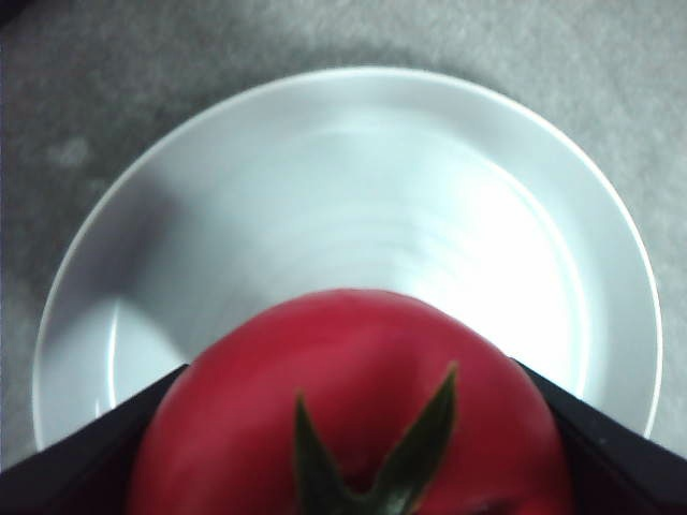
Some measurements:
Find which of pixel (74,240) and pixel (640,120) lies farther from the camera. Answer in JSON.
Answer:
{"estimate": "pixel (640,120)"}
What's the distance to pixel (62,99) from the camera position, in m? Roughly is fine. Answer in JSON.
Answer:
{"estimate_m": 0.13}
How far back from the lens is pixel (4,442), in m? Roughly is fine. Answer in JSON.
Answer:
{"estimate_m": 0.15}
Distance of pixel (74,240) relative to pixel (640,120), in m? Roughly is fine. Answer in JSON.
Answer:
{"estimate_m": 0.17}
